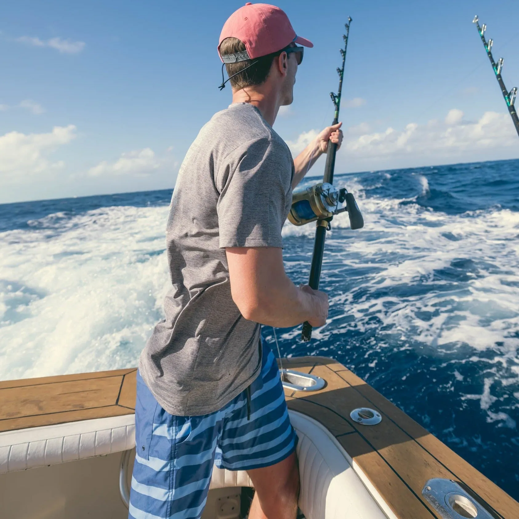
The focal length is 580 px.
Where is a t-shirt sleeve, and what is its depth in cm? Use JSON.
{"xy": [254, 195], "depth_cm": 123.9}
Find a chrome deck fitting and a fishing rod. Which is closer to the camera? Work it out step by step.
Chrome deck fitting: at (301, 381), depth: about 215.0 cm
Fishing rod: at (324, 198), depth: about 179.4 cm
Compare the depths: 179.4 < 215.0
Closer: fishing rod
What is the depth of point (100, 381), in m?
2.131
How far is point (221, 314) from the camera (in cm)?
141.8
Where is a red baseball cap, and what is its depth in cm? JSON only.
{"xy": [260, 30], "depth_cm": 139.1}
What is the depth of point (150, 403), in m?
1.485
